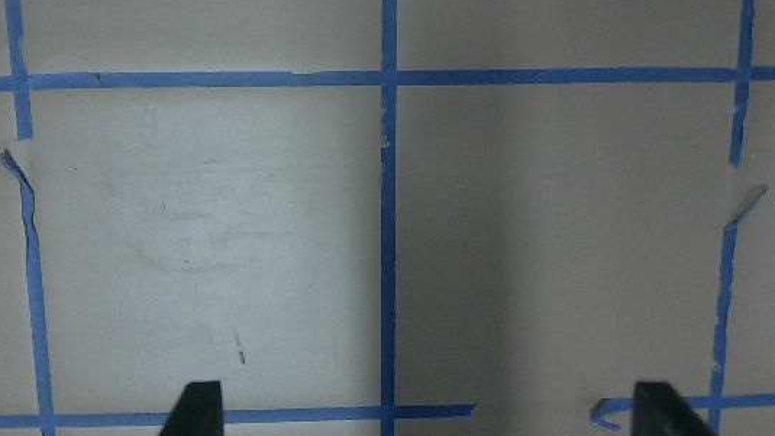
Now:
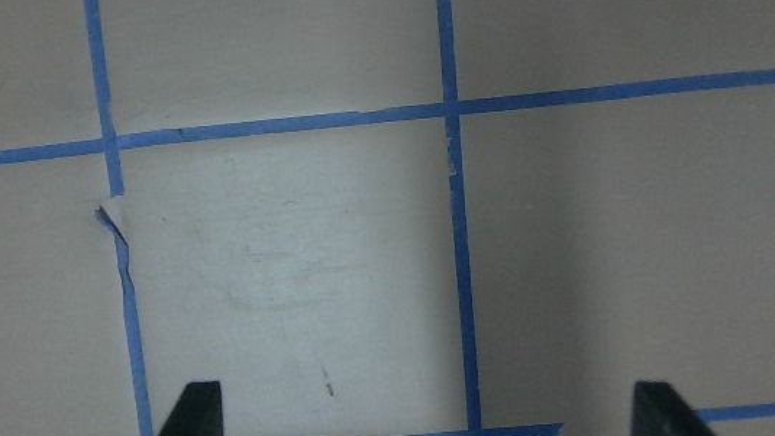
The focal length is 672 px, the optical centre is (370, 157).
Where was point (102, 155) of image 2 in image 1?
[10, 94]
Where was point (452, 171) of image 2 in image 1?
[385, 143]
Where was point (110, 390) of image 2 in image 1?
[6, 344]
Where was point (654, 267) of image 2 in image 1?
[578, 255]
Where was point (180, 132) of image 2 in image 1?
[98, 77]
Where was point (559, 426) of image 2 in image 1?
[472, 407]
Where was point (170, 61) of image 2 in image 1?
out of view
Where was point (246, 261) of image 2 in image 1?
[162, 220]
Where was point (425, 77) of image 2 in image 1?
[364, 42]
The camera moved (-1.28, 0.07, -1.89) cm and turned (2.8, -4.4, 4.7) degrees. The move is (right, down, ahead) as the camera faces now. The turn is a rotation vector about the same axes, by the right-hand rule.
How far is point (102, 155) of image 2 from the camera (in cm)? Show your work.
In image 1: (10, 94)
Lens distortion: small
Without the rotation = (10, 94) rotated by (-2.8, 4.4, -4.7) degrees = (72, 155)
Shift in x = 72 - 102 = -30 px
Pixels from centre = 72 - 370 = -298 px
Depth = (focal length * move right - pixels from centre * move ahead) / shift = (672 * (-1.28) - (-298) * (-1.89)) / (-30) = (-860.16 - 563.22) / (-30) = -1423.38 / (-30) = 47.4 cm
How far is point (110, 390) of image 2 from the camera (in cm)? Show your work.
In image 1: (6, 344)
Lens distortion: small
Without the rotation = (6, 344) rotated by (-2.8, 4.4, -4.7) degrees = (82, 399)
Shift in x = 82 - 110 = -28 px
Pixels from centre = 82 - 370 = -288 px
Depth = (focal length * move right - pixels from centre * move ahead) / shift = (672 * (-1.28) - (-288) * (-1.89)) / (-28) = (-860.16 - 544.32) / (-28) = -1404.48 / (-28) = 50.2 cm
